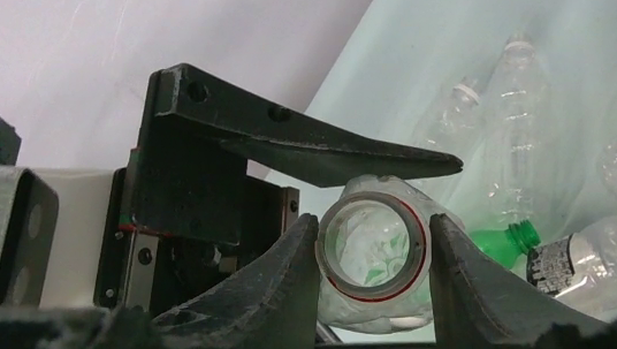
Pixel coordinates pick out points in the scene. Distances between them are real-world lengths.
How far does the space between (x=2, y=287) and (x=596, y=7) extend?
55.9cm

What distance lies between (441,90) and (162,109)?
48.1 cm

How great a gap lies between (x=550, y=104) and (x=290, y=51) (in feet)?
1.429

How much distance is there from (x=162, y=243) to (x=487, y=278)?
0.431ft

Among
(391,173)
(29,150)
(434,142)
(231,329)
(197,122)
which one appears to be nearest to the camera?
(231,329)

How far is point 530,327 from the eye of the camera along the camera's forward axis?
0.215 feet

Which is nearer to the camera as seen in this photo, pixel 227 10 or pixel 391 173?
pixel 391 173

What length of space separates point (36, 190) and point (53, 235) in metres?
0.030

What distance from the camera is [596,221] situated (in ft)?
1.355

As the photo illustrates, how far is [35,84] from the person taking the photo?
0.657 meters

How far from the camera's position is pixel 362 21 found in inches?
30.63

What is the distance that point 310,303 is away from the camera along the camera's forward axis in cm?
12.1

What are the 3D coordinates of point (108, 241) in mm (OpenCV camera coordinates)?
(-69, 23, 184)

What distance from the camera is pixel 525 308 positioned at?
75 millimetres

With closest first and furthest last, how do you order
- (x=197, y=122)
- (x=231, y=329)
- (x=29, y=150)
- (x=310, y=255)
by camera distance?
(x=231, y=329) → (x=310, y=255) → (x=197, y=122) → (x=29, y=150)

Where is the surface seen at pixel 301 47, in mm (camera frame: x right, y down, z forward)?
(-9, -204, 803)

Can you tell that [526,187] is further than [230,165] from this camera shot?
Yes

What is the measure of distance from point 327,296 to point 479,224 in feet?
1.318

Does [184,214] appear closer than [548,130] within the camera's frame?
Yes

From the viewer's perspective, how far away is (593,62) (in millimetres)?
467

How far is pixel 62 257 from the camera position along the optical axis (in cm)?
17.5

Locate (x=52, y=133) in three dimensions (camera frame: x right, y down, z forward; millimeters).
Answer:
(-327, -54, 689)

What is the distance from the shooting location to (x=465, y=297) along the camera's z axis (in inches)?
3.26
